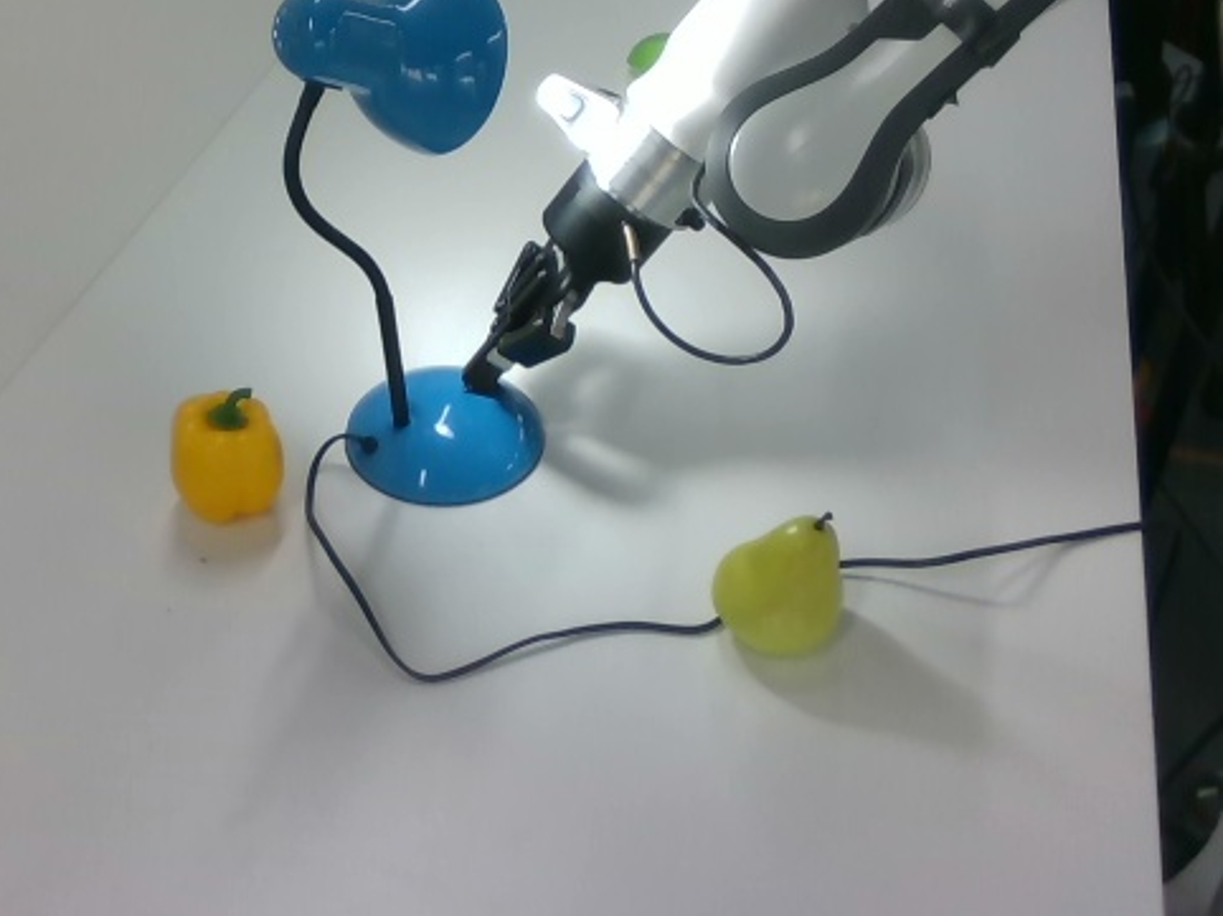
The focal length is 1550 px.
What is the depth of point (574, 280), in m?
0.994
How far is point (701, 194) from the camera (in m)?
0.964
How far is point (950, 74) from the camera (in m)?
0.802
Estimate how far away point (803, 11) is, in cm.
90.3
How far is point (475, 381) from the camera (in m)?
1.061
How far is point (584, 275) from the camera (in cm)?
99.2
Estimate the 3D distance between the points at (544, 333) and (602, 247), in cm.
6.6
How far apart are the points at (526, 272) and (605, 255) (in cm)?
7.7
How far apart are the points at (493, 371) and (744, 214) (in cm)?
26.0
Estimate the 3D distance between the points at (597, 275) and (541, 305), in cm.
4.3
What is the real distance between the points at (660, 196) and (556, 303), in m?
0.098
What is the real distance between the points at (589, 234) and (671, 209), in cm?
5.4
